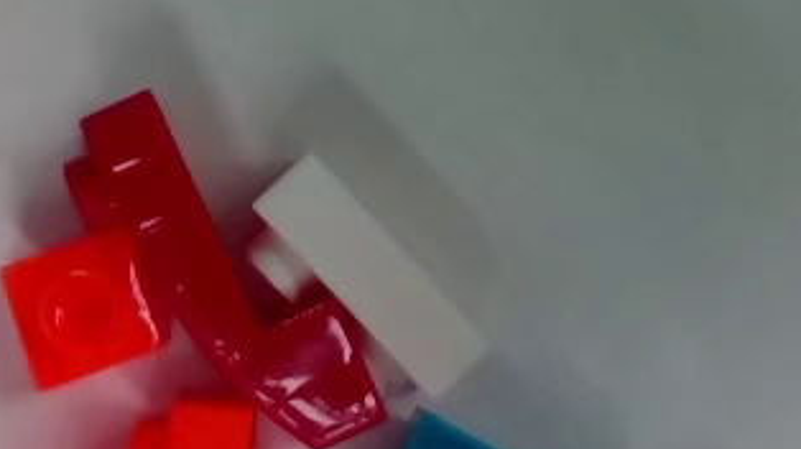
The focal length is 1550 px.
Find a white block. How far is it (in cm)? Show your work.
Location: (309, 205)
Edge pixels: (283, 180), (464, 374)
Size in the image = sqrt((464 - 283)^2 + (374 - 180)^2) = 265 px
True size ≈ 3.1 cm
Distance = focal length * true size / size in the image = 1550 * 3.1 / 265 = 18.1 cm
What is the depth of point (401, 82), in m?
0.199
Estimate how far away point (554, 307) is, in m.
0.198
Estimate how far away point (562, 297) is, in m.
0.198
